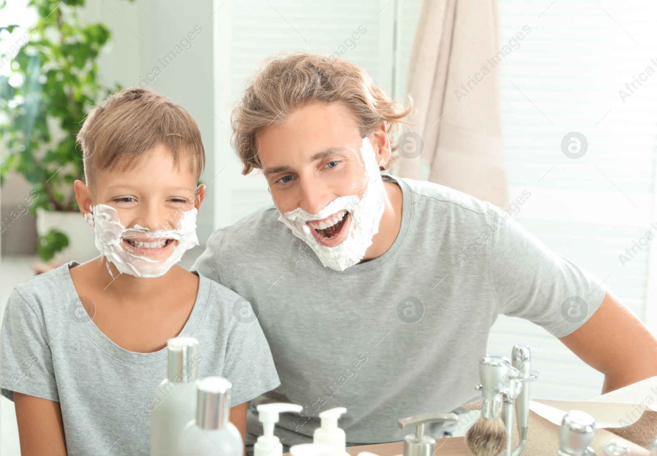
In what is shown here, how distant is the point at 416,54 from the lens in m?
1.48

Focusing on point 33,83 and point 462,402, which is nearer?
point 462,402

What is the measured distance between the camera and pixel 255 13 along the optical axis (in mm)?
1594

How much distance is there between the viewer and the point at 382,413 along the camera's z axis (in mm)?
921

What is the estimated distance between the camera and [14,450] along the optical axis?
1.48m

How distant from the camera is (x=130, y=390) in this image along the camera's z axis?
0.76 meters

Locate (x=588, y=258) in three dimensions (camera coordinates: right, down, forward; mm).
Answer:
(668, 79, 1468)

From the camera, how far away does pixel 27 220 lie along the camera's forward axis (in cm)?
289

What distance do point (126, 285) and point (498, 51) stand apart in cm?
110

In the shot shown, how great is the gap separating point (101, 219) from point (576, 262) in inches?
46.6

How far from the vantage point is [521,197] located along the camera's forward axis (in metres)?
1.49

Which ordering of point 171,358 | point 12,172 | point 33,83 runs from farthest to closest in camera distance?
point 12,172
point 33,83
point 171,358

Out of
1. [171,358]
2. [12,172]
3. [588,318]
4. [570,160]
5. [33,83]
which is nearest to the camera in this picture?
[171,358]

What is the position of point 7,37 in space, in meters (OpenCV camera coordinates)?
(-0.95, -0.56, 1.68)

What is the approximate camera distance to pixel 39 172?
7.55 feet

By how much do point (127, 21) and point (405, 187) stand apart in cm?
162

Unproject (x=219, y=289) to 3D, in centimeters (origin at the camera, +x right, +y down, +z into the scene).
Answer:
(-16, 9, 84)

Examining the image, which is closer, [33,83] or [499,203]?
[499,203]

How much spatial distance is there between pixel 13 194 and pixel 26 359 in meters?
2.57

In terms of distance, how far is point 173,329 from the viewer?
0.79 metres

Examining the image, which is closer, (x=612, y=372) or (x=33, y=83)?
(x=612, y=372)

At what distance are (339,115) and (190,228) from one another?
0.27 metres

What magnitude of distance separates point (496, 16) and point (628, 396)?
3.44ft
